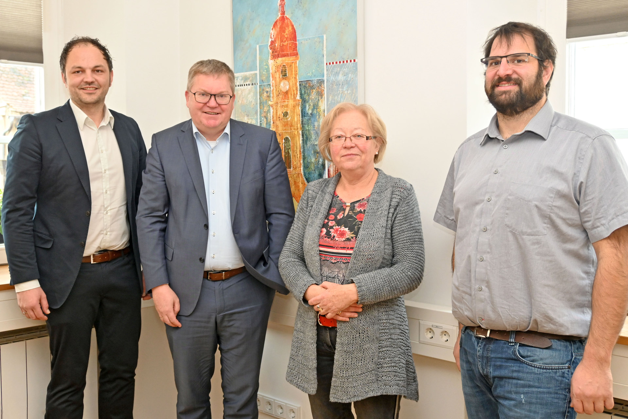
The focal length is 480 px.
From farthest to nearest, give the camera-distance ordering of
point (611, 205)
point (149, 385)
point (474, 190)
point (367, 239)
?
point (149, 385) > point (367, 239) > point (474, 190) > point (611, 205)

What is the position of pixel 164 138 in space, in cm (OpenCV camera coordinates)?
(-67, -32, 213)

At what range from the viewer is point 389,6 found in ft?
6.95

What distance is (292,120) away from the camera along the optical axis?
2488mm

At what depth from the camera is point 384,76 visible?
215 centimetres

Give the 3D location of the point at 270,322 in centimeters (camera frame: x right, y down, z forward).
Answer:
(-24, 62, 263)

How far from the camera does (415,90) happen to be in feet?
6.71

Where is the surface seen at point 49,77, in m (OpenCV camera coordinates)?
(-1.68, -0.84, 3.02)

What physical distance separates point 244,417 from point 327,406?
1.53ft

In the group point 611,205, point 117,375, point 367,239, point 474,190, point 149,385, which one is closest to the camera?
point 611,205

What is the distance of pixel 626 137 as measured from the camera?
1.95 metres

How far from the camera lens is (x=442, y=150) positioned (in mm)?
1984

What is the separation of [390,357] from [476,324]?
1.24 feet

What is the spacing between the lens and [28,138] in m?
2.06

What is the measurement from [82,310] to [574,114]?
7.64 feet

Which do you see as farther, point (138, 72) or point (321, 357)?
point (138, 72)

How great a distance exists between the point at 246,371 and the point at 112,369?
0.68 m

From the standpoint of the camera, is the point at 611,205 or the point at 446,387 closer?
the point at 611,205

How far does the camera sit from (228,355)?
2092mm

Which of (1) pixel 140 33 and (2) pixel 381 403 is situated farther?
(1) pixel 140 33

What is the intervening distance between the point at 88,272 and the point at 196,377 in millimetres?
681

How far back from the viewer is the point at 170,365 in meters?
2.94

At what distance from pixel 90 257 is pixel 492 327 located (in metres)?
1.73
